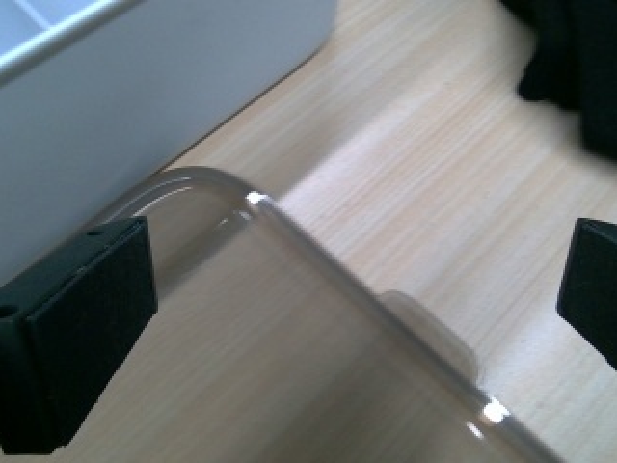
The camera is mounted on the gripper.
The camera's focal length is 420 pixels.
### In this photo, does the spot at pixel (234, 332) lie less than 30 centimetres from the point the shot was taken from? Yes or no?
Yes.

### If you stretched a string from the spot at pixel (456, 41) straight to the spot at pixel (234, 332), how long would it be?
Close to 17.1 centimetres.

### what depth is the spot at pixel (606, 429) at
13.4 centimetres from the camera.

### Which one is less deep in the scene, the spot at pixel (456, 41) or the spot at pixel (157, 78)?
The spot at pixel (157, 78) is closest.

### In this picture, how far from the camera is the spot at pixel (89, 116)?
Somewhere near 12.5 centimetres.

### Taking 10 centimetres as the threshold, is the spot at pixel (602, 415) beyond it from the camera? Yes or no?
Yes.

